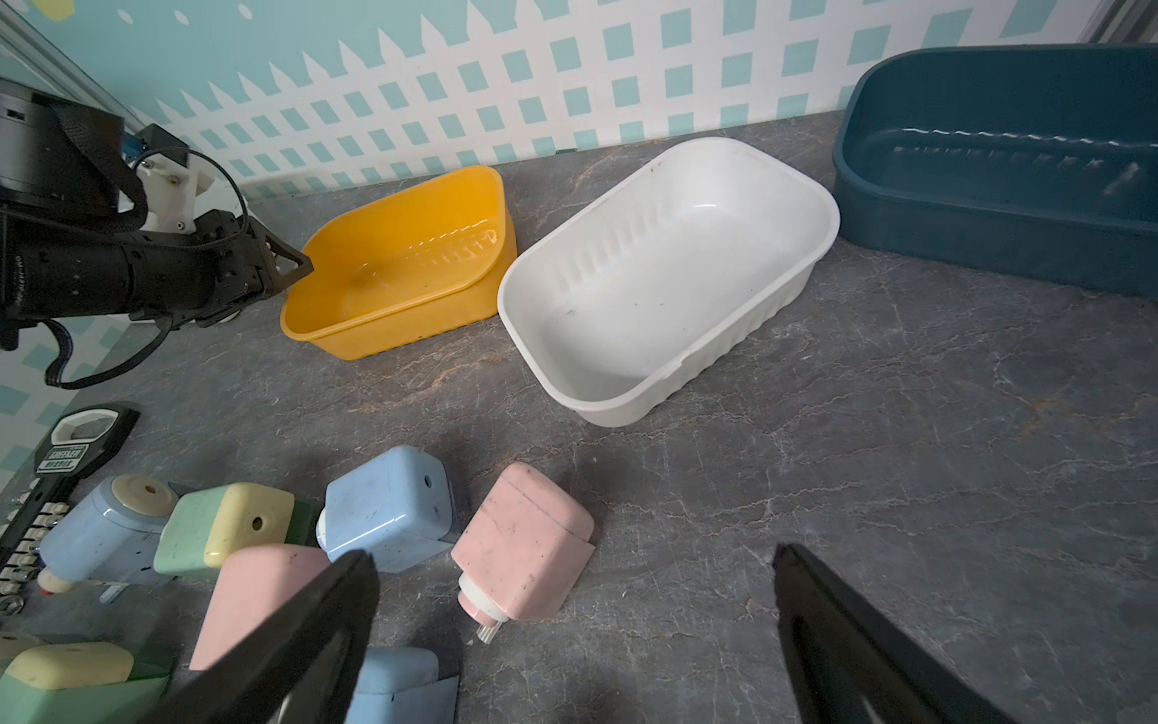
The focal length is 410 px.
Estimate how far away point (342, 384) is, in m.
0.428
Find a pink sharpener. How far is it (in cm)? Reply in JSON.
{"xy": [522, 541], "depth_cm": 22.1}
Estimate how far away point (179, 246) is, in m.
0.314
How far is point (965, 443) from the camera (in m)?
0.251
